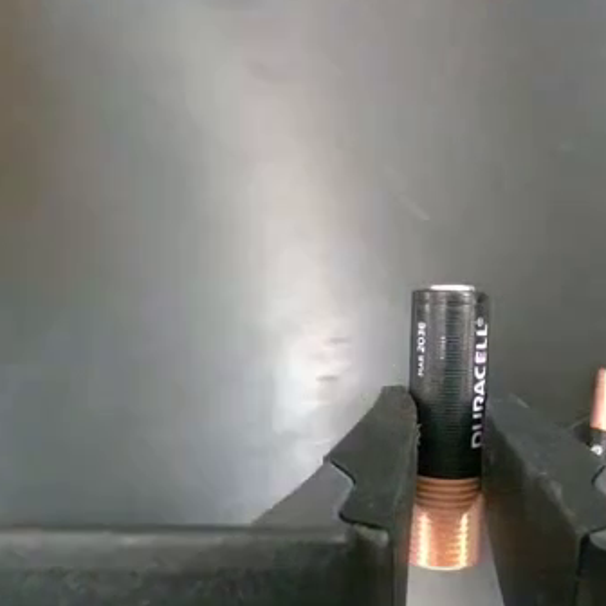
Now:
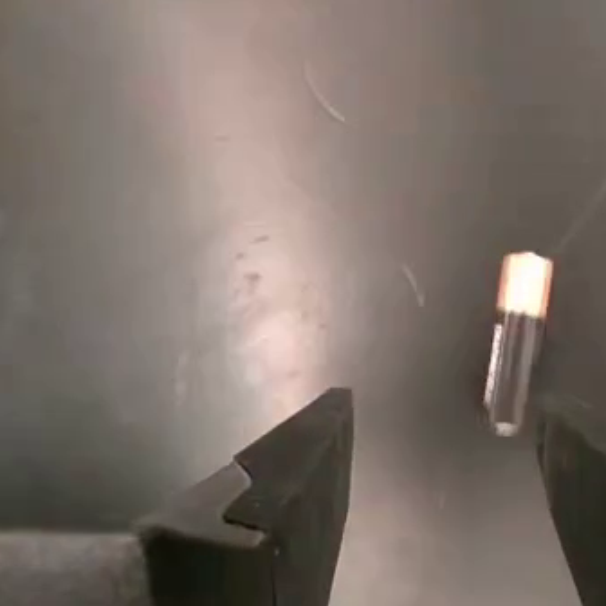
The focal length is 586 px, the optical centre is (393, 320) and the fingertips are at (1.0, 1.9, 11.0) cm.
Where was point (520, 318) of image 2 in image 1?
out of view
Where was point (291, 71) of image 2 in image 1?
[372, 171]
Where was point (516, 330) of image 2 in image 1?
out of view
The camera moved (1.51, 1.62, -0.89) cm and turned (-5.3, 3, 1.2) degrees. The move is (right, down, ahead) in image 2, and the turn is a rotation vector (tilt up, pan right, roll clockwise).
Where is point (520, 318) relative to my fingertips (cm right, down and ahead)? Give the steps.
In image 1: out of view, so can't triangulate
Estimated depth ≈ 16.7 cm
Right of the camera = (x − centre x) × depth ÷ focal length = (520 − 393) × 16.7 ÷ 586 = 3.6 cm
Down from the camera = (y − centre y) × depth ÷ focal length = (318 − 320) × 16.7 ÷ 586 = -0.1 cm
Offset = (right, down, depth) − fingertips = (3.6, -0.1, 16.7) − (1.0, 1.9, 11.0) = (2.6, -2.0, 5.7) cm
Between the fingers? no
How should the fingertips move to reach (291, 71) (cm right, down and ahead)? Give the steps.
In image 1: (372, 171)
Lens distortion: small
Without the rotation = (372, 171) rotated by (5.3, -3, -1.2) degrees = (336, 112)
Parallax in x = 336 − 291 = 45 px
Pixels from centre = 336 − 393 = -57 px
Depth = (focal length × move right − pixels from centre × move ahead) ÷ parallax = (586 × 1.51 − (-57) × (-0.89)) ÷ 45 = (884.86 − 50.73) ÷ 45 = 834.13 ÷ 45 = 18.5 cm
Right of the camera = (x − centre x) × depth ÷ focal length = (291 − 393) × 18.5 ÷ 586 = -3.2 cm
Down from the camera = (y − centre y) × depth ÷ focal length = (71 − 320) × 18.5 ÷ 586 = -7.9 cm
Offset = (right, down, depth) − fingertips = (-3.2, -7.9, 18.5) − (1.0, 1.9, 11.0) = (-4.2, -9.8, 7.5) cm
Between the fingers? no
